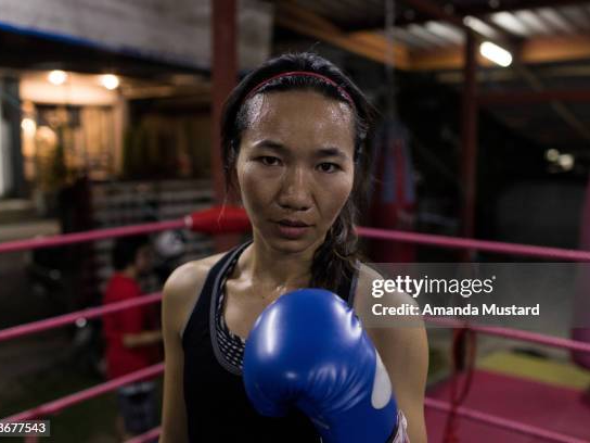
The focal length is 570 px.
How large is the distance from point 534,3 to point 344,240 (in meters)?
3.92

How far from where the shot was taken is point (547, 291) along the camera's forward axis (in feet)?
6.78

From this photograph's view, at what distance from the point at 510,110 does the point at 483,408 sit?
5604mm

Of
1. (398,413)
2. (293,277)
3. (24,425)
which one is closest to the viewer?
(398,413)

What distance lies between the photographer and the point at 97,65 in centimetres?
392

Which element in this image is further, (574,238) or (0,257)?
(574,238)

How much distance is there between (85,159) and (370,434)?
13.6ft

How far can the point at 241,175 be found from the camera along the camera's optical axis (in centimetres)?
94

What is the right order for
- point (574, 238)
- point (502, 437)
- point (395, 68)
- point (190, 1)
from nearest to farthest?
point (502, 437)
point (190, 1)
point (395, 68)
point (574, 238)

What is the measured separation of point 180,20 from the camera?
351 cm

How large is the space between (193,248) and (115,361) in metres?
3.73

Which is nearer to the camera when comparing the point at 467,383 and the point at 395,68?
the point at 467,383

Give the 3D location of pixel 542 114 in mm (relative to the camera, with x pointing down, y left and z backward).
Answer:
(-1486, -3449, -7923)

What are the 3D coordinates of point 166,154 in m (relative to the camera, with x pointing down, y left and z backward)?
(-0.69, 1.33, -5.91)

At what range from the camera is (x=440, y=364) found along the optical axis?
470 centimetres

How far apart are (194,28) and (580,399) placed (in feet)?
11.1

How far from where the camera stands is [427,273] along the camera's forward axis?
1.42m

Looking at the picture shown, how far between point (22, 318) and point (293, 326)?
15.9 feet

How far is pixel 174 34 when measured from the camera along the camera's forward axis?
3.46 metres

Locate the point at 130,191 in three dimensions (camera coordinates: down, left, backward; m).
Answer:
(-0.29, 1.60, -5.57)

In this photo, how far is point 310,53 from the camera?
3.40ft

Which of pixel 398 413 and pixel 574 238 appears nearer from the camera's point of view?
pixel 398 413

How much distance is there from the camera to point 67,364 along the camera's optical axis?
443 centimetres
